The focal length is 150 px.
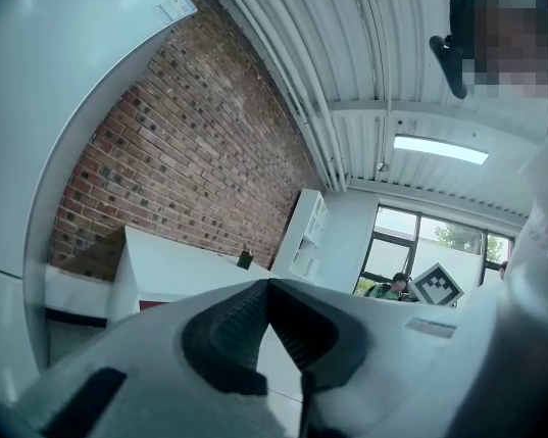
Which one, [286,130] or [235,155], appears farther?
[286,130]

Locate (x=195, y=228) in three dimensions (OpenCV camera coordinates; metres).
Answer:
(-0.591, 0.076, 1.081)

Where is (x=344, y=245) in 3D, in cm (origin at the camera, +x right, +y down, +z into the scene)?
(135.5, 52.2, 285.2)

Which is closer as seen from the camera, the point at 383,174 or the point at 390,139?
the point at 390,139

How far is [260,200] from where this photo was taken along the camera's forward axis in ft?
5.320

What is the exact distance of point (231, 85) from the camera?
942 millimetres

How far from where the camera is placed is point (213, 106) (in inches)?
35.59

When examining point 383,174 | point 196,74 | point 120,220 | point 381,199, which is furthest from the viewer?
point 381,199

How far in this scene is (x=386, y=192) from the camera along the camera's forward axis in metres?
2.681

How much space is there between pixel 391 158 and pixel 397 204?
1150 mm

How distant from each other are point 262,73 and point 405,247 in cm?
374.3

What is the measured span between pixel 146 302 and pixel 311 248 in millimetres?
2367

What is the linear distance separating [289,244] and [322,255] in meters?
1.228

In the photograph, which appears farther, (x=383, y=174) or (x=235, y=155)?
(x=383, y=174)

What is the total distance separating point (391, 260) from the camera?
2.709 metres

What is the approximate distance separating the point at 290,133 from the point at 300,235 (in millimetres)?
1319

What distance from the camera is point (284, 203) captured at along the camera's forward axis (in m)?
2.022

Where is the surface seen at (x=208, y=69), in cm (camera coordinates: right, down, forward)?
(-45.5, -106.0, 75.4)

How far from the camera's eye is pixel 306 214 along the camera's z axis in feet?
6.792

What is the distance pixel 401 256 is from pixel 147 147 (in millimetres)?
4010

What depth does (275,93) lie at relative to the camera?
1.344m

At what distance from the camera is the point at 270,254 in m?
2.078

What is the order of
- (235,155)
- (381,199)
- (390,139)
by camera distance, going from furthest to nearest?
(381,199) → (390,139) → (235,155)
